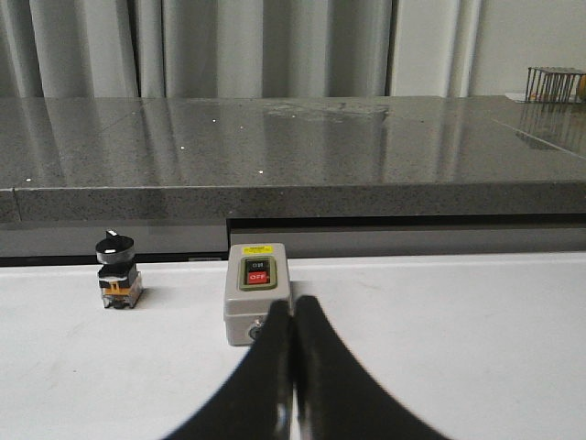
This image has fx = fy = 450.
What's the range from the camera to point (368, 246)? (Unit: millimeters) 554
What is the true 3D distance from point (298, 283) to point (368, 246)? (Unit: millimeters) 112
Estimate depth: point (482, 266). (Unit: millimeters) 532
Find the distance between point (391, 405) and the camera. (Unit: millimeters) 68
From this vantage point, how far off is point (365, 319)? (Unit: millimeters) 437
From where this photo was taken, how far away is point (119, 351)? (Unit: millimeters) 390
